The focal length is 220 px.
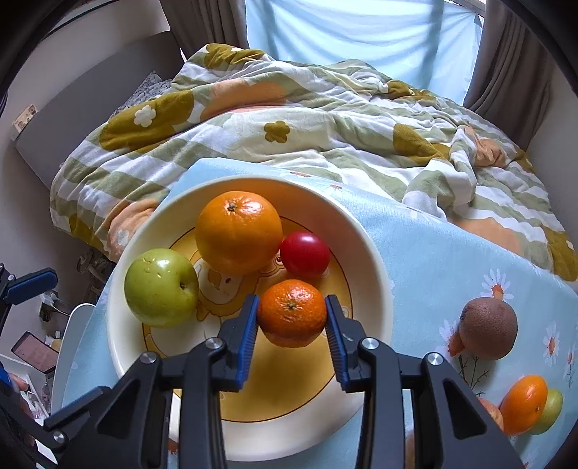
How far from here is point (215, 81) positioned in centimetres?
61.7

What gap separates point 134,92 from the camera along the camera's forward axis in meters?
0.693

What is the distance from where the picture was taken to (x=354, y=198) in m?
0.199

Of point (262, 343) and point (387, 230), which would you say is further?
point (387, 230)

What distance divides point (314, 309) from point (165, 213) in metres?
0.142

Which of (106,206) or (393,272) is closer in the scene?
(393,272)

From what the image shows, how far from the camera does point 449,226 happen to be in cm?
18.2

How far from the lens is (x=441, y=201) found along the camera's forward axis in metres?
0.328

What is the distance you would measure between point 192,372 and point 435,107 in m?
1.007

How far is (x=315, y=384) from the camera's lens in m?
0.120

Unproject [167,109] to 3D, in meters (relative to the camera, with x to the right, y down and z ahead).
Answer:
(-0.374, -0.415, 0.503)

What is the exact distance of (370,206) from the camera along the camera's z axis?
193 millimetres

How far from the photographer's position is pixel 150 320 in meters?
0.113

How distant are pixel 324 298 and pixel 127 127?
752 millimetres

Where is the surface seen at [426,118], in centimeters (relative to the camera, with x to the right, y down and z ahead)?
(48.4, -45.1, 57.7)

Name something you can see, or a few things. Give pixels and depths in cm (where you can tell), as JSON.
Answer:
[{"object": "curtained window", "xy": [360, 40]}, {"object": "tangerine", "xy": [290, 312], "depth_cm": 10.3}]

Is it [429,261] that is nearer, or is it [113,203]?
[429,261]

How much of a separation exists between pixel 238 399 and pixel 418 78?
1.480 m
